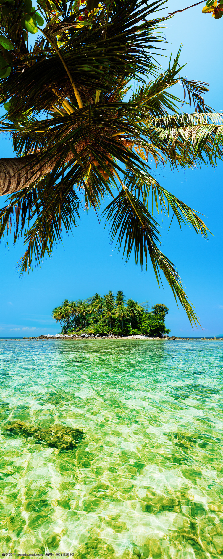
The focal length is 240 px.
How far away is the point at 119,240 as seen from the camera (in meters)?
4.63

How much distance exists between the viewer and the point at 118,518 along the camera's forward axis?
1523mm

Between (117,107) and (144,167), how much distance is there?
695 millimetres

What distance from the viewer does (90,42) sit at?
228cm

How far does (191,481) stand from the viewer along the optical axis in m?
1.87

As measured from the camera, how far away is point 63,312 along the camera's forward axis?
50844 millimetres

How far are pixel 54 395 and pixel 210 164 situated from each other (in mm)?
4597

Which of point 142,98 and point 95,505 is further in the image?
point 142,98

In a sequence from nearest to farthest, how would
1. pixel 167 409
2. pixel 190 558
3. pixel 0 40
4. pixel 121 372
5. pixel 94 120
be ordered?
1. pixel 190 558
2. pixel 0 40
3. pixel 94 120
4. pixel 167 409
5. pixel 121 372

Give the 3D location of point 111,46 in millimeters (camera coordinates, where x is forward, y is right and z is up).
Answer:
(2223, 1, 2117)

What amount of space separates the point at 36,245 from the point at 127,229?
1.72 metres

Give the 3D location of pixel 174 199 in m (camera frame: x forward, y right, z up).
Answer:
(3.92, 1.01, 1.28)

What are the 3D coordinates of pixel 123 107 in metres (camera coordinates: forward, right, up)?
(2.52, 0.12, 1.77)

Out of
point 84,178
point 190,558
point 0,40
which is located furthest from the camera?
point 84,178

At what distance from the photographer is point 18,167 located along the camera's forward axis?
8.71 ft

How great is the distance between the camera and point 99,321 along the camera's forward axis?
45.9m

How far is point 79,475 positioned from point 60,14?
368 cm

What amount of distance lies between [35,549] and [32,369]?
5482 millimetres

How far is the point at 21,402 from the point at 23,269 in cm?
240

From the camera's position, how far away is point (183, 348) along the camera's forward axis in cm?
1543

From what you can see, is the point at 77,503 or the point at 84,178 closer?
the point at 77,503

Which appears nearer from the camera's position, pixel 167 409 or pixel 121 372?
pixel 167 409

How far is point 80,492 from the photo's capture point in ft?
5.69
